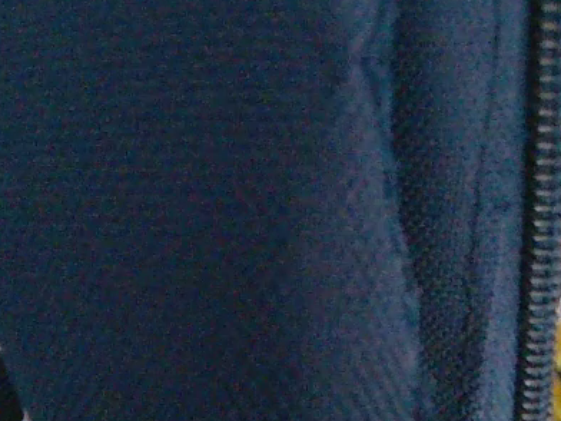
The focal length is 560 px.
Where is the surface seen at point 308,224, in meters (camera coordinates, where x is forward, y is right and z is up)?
(0.055, 0.003, -0.001)

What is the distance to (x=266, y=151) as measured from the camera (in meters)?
0.055

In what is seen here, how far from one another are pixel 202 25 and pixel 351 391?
39mm

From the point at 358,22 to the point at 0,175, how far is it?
40 millimetres

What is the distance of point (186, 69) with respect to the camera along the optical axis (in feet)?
0.181

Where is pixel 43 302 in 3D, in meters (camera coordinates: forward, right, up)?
(0.058, -0.025, -0.010)

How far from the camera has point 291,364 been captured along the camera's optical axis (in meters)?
0.054

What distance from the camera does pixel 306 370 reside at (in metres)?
0.054

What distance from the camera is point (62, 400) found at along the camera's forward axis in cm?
5.8

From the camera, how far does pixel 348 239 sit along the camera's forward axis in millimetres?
56

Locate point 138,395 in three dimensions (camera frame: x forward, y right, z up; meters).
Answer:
(0.055, -0.014, -0.019)

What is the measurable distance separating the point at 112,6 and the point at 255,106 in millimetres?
17

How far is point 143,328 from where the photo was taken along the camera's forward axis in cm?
5.5

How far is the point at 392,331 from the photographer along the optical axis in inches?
2.22

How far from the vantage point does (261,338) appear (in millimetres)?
54
